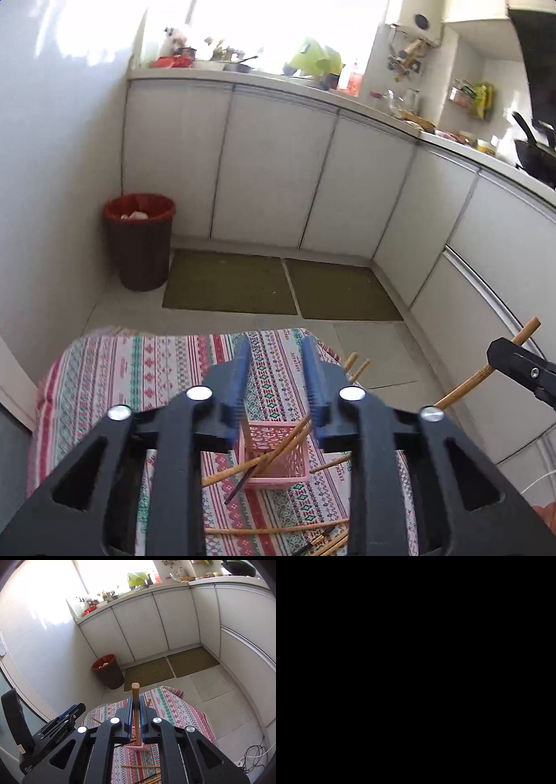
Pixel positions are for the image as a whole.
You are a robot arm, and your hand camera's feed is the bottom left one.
Could you work out the distance between the basket at (141, 748) and the surface at (86, 631)? Report lengths in millimeters. 1109 mm
the depth at the basket at (141, 748)? Report lengths in millimeters. 259 mm
Which is further into the scene, the surface at (98, 595) or the surface at (95, 711)? The surface at (98, 595)
Tell me the distance between the camera and the surface at (129, 624). Report lengths in millimeters. 939 mm
Is it the case that the surface at (112, 591) is closer to the camera than the surface at (78, 609)? True or false? False
What distance is there between the surface at (112, 591) and the surface at (129, 624)? Report lengths in millimeters. 784 mm
Tell me how far into the scene the surface at (126, 689) sits, measured from the camera. Report lengths in millimeters. 1026 mm
Give me the depth of the surface at (86, 631). Report lengths in millimeters. 965 mm
